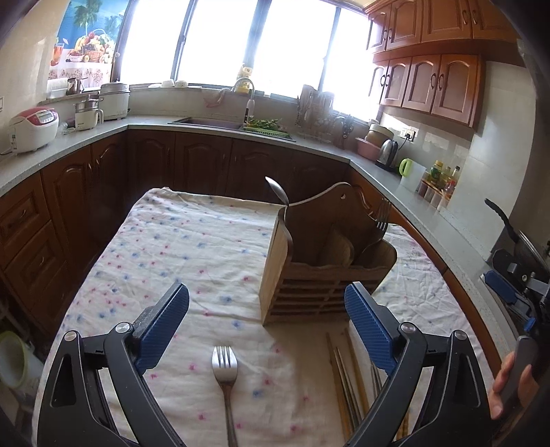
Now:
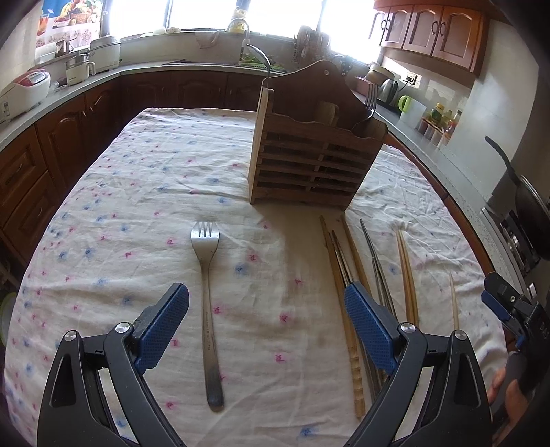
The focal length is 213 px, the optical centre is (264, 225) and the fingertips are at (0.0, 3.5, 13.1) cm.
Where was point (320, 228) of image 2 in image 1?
[325, 345]
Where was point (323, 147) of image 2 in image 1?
[335, 283]
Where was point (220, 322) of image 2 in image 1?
[242, 434]
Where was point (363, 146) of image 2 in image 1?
[372, 276]
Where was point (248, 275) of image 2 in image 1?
[263, 398]
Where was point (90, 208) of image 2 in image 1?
[105, 318]
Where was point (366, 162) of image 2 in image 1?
[374, 286]
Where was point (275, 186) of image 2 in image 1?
[287, 314]
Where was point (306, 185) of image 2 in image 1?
[315, 311]
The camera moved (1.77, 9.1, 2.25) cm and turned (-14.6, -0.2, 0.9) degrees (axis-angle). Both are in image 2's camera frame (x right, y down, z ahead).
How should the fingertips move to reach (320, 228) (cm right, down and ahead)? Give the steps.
In image 1: (325, 345)
Lens distortion: too large to triangulate
Depth by eye ≈ 25.8 cm
Right of the camera = (x - centre x) × depth / focal length = (320 - 264) × 25.8 / 213 = 6.8 cm
Down from the camera = (y - centre y) × depth / focal length = (228 - 225) × 25.8 / 213 = 0.4 cm
From the fingertips = (right, down, depth) - fingertips = (6.8, 0.4, 25.8) - (0.0, 3.5, 13.1) = (6.8, -3.1, 12.7) cm
Between the fingers? no
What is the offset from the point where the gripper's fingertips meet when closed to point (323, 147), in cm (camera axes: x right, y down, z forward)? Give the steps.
In image 1: (335, 283)
Lens distortion: too large to triangulate
Depth by eye ≈ 21.3 cm
Right of the camera ≈ 6.4 cm
Down from the camera ≈ -8.5 cm
From the fingertips = (right, down, depth) - fingertips = (6.4, -8.5, 21.3) - (0.0, 3.5, 13.1) = (6.4, -12.0, 8.2) cm
Between the fingers? no
